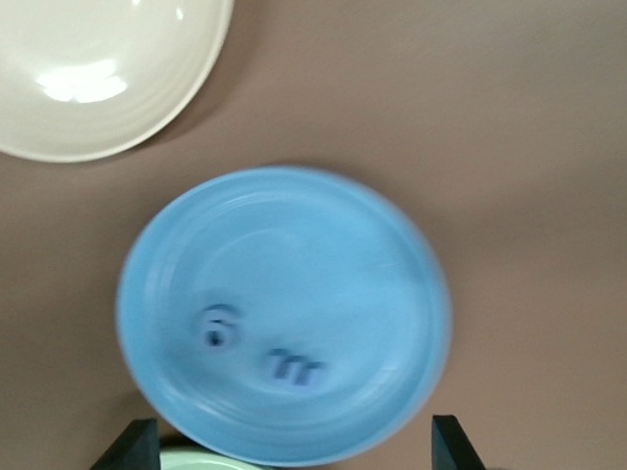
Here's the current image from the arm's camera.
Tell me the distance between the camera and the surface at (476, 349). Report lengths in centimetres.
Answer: 31 centimeters.
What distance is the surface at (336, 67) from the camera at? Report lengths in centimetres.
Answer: 27 centimeters.
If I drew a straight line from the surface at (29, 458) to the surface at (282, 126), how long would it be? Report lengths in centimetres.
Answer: 32 centimeters.
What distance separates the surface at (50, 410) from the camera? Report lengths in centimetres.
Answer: 34 centimeters.
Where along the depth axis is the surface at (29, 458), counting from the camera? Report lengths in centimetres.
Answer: 35 centimeters.
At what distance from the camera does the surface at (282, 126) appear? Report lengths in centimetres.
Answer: 28 centimeters.
